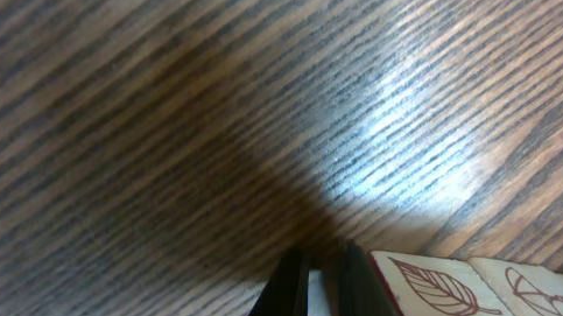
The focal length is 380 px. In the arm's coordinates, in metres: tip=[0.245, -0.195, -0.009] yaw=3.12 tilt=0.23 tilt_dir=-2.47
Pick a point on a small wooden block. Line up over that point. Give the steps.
Small wooden block: at (451, 308)
Spot straight below the gripper: (314, 260)
Gap right in the picture ≈ 0.027 m
Gap up in the picture ≈ -0.001 m
Picture right, in the arm's axes = (cos(yaw), sin(yaw)) = (cos(3.12), sin(3.12)) = (-1.000, 0.022)
Picture up, in the arm's axes = (-sin(yaw), cos(yaw)) = (-0.022, -1.000)
Move = gap right × picture right + gap up × picture up = 0.027 × (-1.000, 0.022) + (-0.001) × (-0.022, -1.000) = (-0.027, 0.002) m
Target = tip + move = (0.245, -0.195) + (-0.027, 0.002) = (0.218, -0.193) m
Length of the move = √((-0.027)² + 0.002²) = 0.027 m
Already lined up (within 0.02 m)? 0.027 ≥ 0.02, so no
